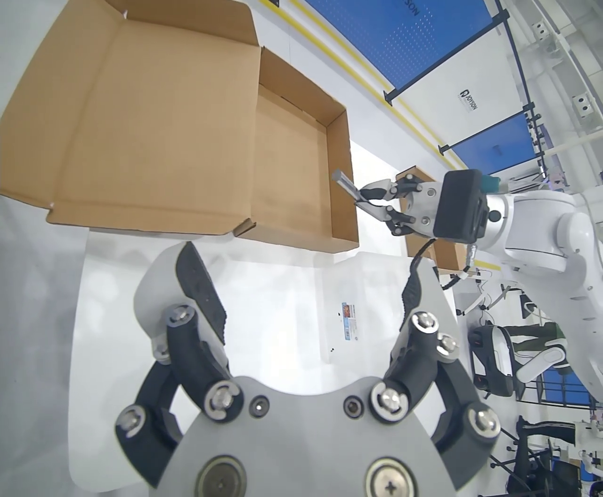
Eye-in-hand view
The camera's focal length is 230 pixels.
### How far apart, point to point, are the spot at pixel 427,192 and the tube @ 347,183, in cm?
10.8

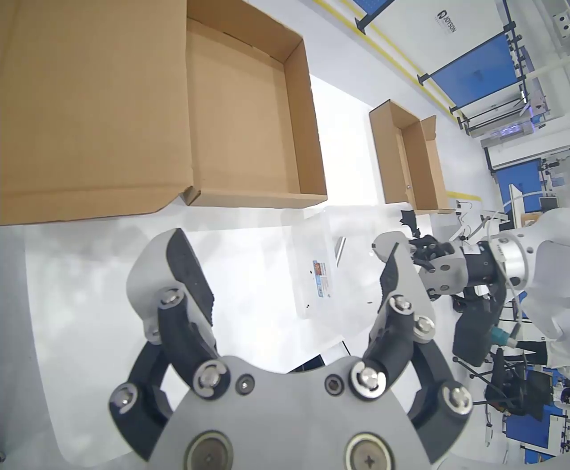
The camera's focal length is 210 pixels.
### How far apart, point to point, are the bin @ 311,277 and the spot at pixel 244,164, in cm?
21.7

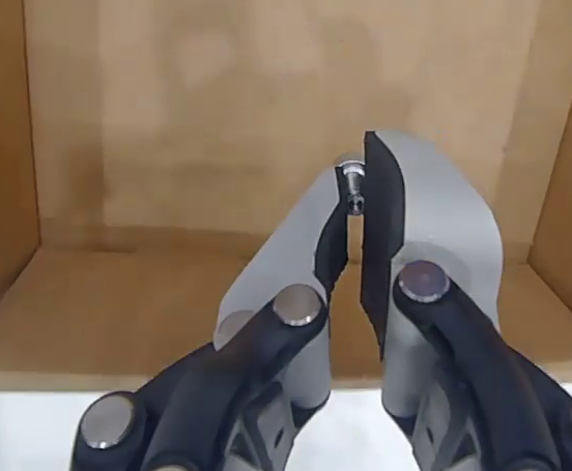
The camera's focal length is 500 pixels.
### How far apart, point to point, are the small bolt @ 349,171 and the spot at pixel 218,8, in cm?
8.2

